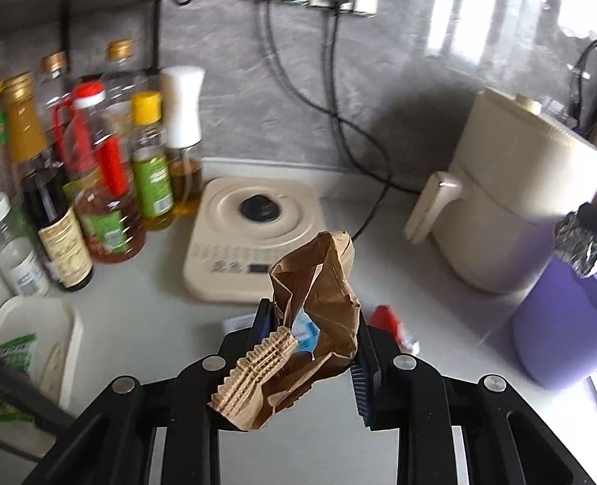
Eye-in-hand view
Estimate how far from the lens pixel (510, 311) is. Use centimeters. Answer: It's roughly 36.0 cm from the lens.
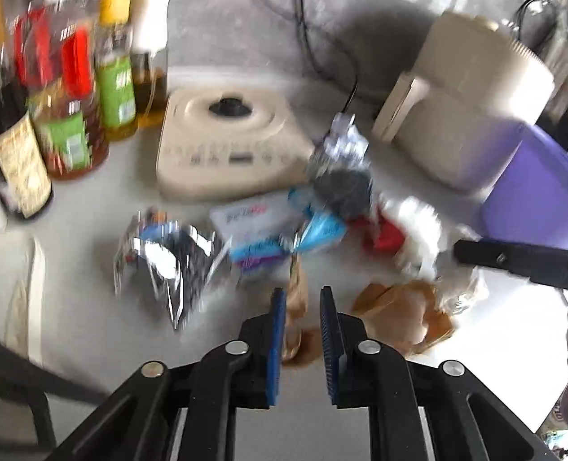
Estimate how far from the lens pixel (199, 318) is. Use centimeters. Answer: It's roughly 18.6 cm from the lens.
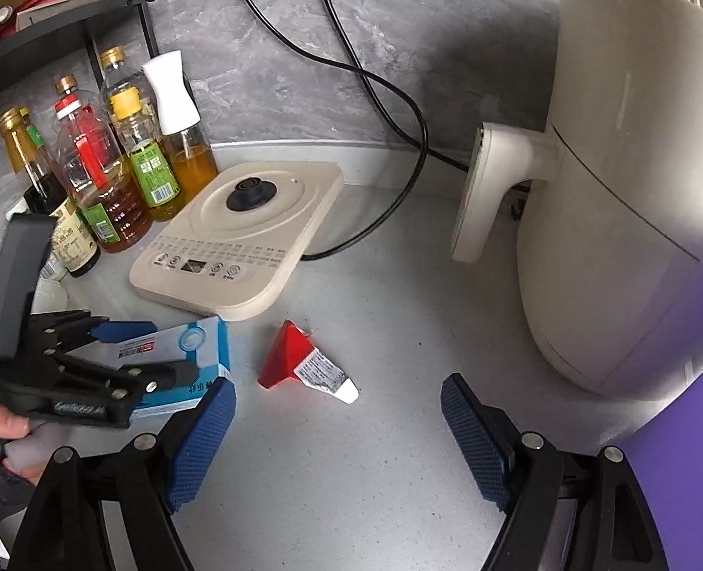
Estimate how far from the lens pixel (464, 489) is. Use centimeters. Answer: It's roughly 14.8 cm from the lens.
